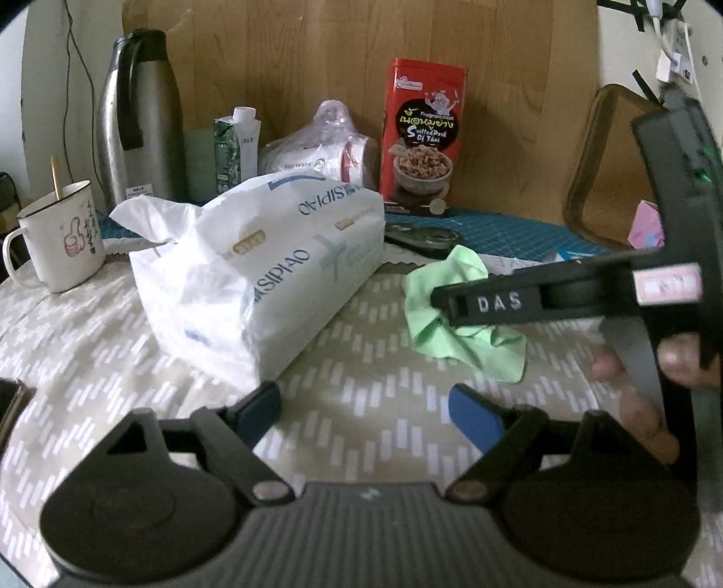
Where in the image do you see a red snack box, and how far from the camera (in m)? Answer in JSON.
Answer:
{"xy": [423, 136], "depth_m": 0.332}

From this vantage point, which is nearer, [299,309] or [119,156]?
[299,309]

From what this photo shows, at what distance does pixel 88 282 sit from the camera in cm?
22.0

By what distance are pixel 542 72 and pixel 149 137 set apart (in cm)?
53.5

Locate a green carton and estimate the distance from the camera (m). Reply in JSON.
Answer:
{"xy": [237, 149], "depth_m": 0.342}

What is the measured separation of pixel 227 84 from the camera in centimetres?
38.2

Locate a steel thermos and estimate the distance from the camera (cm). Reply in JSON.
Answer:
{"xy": [140, 118], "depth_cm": 28.0}

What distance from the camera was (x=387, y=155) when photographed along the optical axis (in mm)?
351

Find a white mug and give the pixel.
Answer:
(59,235)

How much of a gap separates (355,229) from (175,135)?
1.075 ft

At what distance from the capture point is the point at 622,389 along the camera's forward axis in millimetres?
159

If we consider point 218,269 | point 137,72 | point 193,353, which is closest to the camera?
point 218,269

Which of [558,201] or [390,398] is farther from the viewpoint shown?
[558,201]

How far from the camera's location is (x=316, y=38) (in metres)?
0.35

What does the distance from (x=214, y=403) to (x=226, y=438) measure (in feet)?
0.25

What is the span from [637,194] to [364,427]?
581mm

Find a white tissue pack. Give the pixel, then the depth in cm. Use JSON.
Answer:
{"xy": [258, 267], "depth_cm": 13.5}

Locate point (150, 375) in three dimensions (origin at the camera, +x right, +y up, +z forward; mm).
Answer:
(-117, -36, 148)

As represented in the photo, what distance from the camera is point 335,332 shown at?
0.631 ft

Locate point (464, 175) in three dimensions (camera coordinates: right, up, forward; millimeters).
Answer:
(139, 196, 456)

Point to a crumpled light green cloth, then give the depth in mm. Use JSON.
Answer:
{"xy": [438, 336], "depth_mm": 187}

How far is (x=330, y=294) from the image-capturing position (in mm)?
183

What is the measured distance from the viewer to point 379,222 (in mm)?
231
